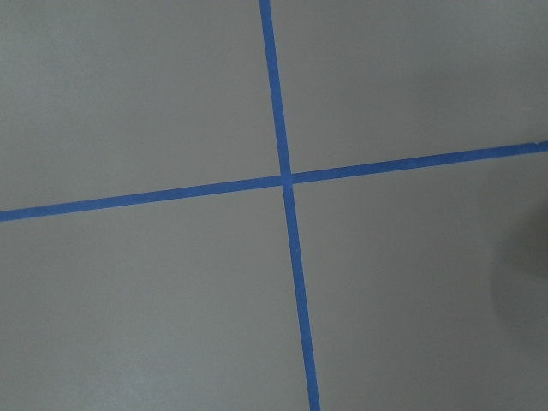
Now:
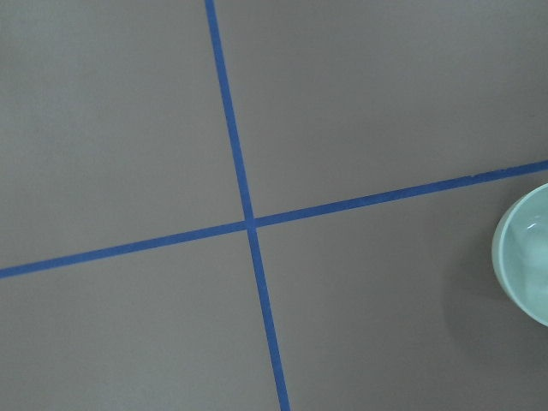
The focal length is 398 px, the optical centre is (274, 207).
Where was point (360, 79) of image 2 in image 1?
[421, 24]
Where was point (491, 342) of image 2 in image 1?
[538, 324]
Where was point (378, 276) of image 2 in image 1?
[422, 245]
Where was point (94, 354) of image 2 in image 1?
[107, 308]
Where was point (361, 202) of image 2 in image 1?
[411, 163]
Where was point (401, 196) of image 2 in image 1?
[456, 160]
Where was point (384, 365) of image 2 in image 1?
[420, 340]
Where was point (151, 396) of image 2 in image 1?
[167, 356]
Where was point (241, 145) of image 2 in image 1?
[281, 91]
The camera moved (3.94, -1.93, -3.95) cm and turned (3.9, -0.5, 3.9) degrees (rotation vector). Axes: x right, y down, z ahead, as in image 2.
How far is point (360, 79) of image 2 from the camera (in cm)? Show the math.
Same point in image 1: (421, 24)
Lens distortion: small
Corrected for the turn = (421, 24) rotated by (-3.9, 0.5, -3.9) degrees = (409, 46)
Shift in x = 409 - 360 = 49 px
Pixels from centre = 409 - 274 = 135 px
Depth = (focal length * move right - pixels from centre * move ahead) / shift = (398 * 3.94 - 135 * (-3.95)) / 49 = (1568.12 - (-533.25)) / 49 = 2101.37 / 49 = 42.9 cm
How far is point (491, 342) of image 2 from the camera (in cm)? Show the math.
Same point in image 1: (538, 324)
Lens distortion: small
Corrected for the turn = (538, 324) rotated by (-3.9, 0.5, -3.9) degrees = (557, 336)
Shift in x = 557 - 491 = 66 px
Pixels from centre = 557 - 274 = 283 px
Depth = (focal length * move right - pixels from centre * move ahead) / shift = (398 * 3.94 - 283 * (-3.95)) / 66 = (1568.12 - (-1117.85)) / 66 = 2685.97 / 66 = 40.7 cm
